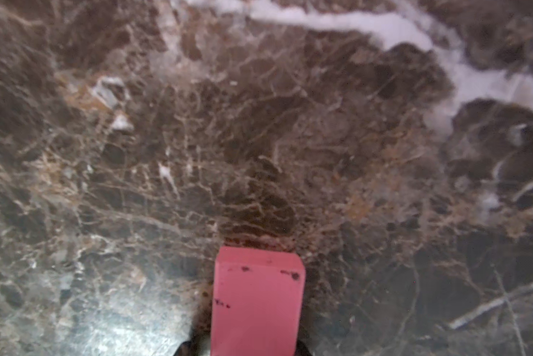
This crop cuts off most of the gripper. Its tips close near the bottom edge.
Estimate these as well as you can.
Is the pink block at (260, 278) less than 90mm from where the fingers end? True or false? -> true
